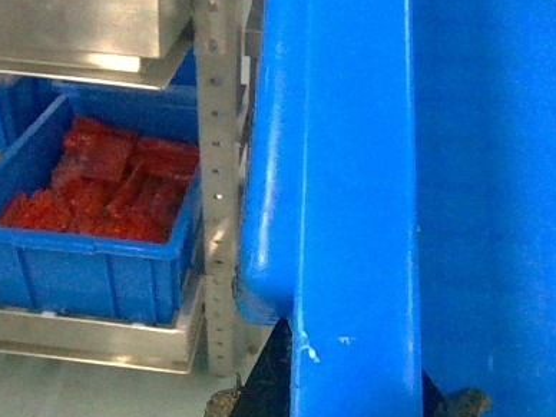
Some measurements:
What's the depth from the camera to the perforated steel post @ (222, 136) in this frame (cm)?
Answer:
77 cm.
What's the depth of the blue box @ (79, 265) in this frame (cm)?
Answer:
84 cm.
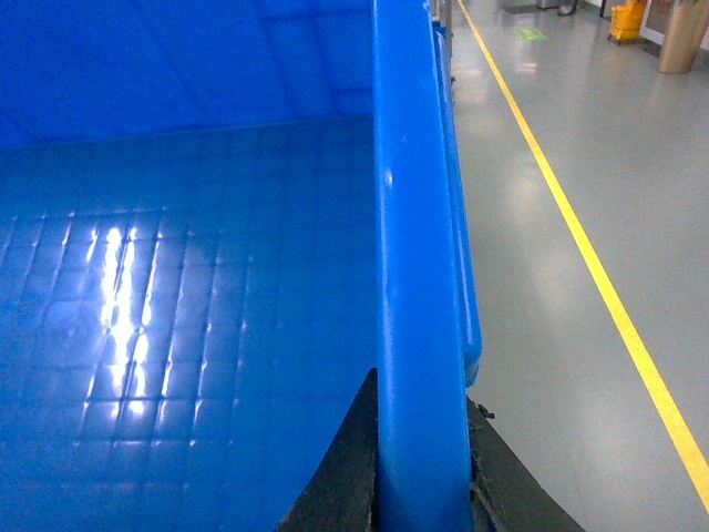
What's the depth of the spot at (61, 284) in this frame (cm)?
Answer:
29 cm.
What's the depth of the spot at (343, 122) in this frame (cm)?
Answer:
30 cm.
